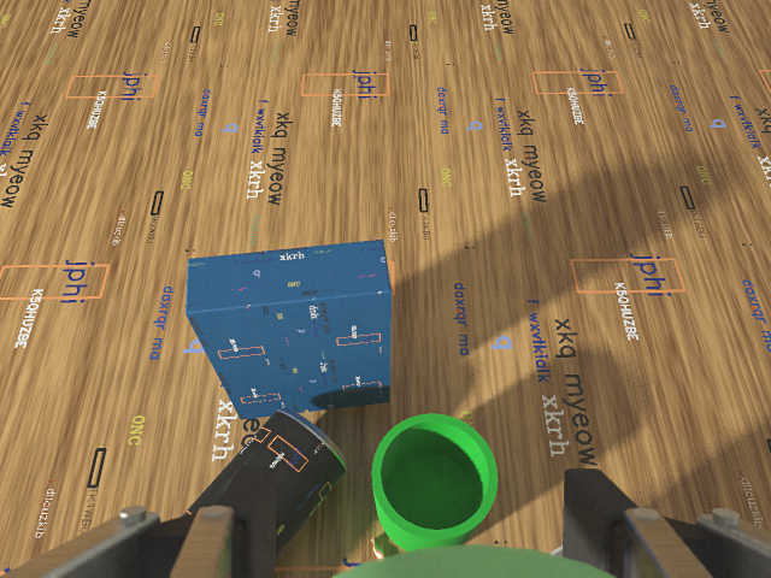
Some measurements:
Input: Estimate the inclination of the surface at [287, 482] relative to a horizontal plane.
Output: 27 deg.
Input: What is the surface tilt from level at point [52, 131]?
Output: 0 deg.
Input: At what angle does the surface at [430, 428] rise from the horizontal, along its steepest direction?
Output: 88 deg.
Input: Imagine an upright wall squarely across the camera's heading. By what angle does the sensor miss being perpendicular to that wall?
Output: 32 deg.
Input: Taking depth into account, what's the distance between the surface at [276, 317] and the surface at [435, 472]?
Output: 0.147 meters.
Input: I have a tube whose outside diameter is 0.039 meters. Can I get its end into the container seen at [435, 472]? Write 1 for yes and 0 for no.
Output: 1
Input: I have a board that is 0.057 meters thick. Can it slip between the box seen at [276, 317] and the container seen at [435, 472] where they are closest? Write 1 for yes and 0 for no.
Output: 0
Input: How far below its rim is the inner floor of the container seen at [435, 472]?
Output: 0.050 meters.
